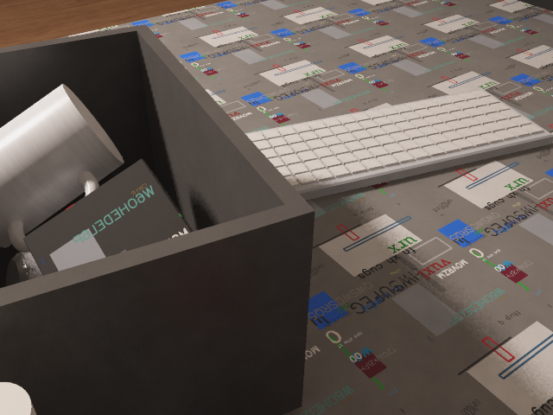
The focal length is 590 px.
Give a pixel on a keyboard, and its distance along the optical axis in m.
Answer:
(397,142), 0.663 m

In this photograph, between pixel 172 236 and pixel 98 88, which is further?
pixel 98 88

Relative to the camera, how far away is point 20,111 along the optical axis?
49.7 cm

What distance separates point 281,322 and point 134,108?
0.289m

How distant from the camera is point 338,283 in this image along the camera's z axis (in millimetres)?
505

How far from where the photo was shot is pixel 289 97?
2.564 ft

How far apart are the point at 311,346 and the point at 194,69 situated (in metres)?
0.522

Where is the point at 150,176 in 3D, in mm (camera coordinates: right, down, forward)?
(-78, -19, 362)

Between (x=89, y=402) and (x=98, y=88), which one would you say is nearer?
(x=89, y=402)

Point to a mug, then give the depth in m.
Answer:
[30,169], 0.392 m

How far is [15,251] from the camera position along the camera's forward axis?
1.726ft

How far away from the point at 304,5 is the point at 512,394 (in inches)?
32.67

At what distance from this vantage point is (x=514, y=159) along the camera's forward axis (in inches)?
26.20

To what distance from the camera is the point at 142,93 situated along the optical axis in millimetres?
540

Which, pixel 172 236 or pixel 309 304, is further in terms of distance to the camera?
pixel 309 304

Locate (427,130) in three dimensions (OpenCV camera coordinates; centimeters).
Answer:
(17.2, -8.7, 68.0)

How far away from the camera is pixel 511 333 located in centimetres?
46.4

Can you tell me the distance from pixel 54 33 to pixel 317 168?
243.4cm

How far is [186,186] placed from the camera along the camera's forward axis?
19.39 inches
